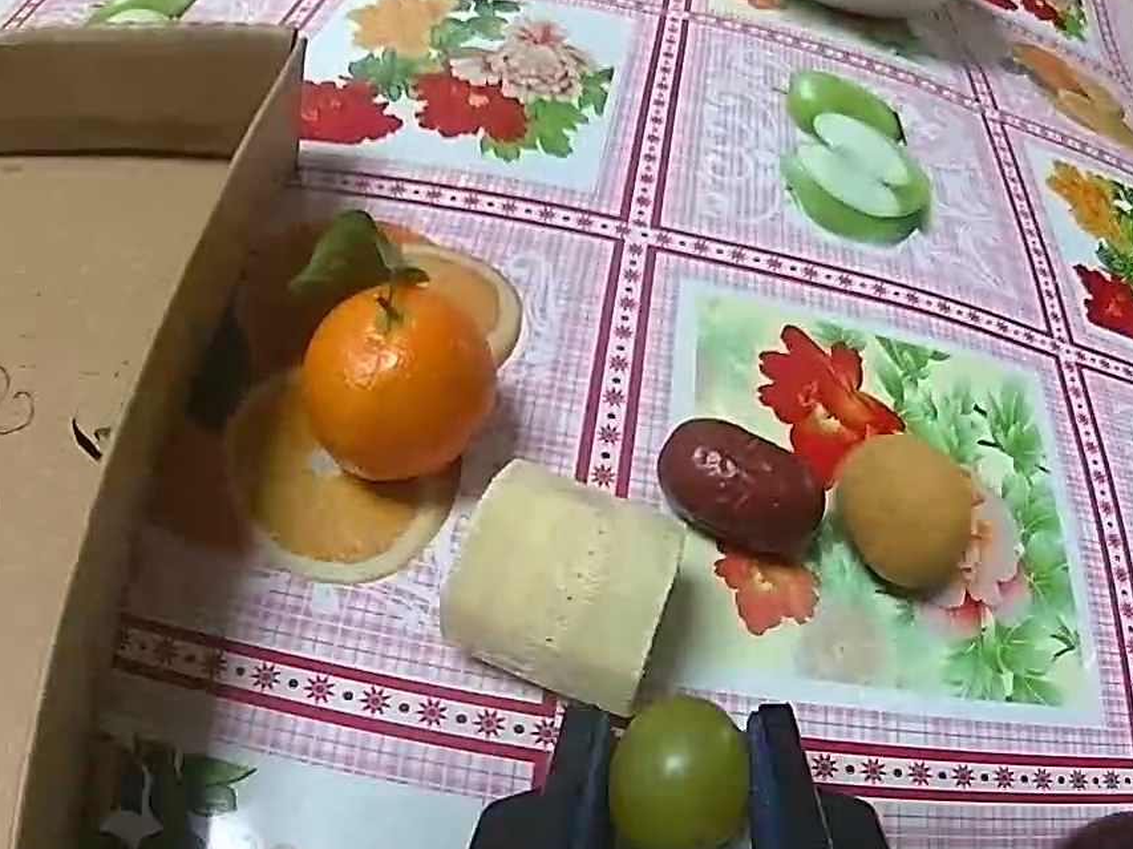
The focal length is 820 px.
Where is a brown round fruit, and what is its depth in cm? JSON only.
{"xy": [903, 502], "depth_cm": 14.3}
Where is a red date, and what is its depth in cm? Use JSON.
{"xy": [733, 484], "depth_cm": 14.3}
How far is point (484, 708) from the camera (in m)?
0.127
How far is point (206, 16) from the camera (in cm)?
19.9
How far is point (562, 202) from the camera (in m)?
0.189
